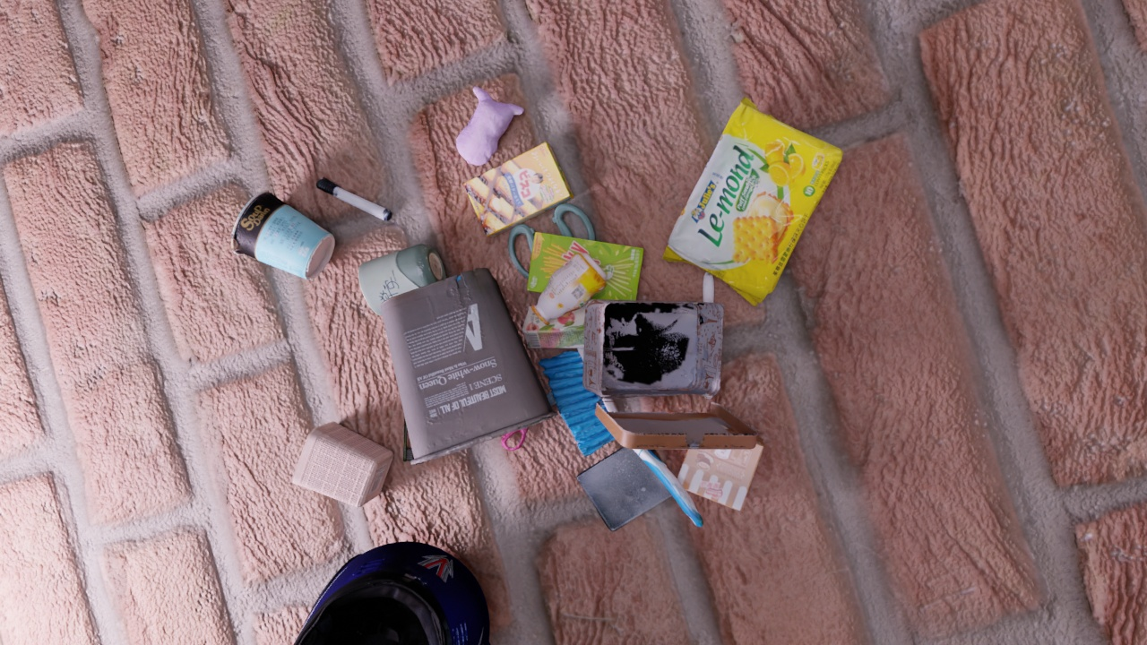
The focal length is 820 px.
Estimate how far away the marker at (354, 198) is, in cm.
125.9
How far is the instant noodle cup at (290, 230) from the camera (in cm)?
124.1
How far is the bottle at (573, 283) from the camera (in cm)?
112.6
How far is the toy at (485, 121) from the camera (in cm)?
120.4
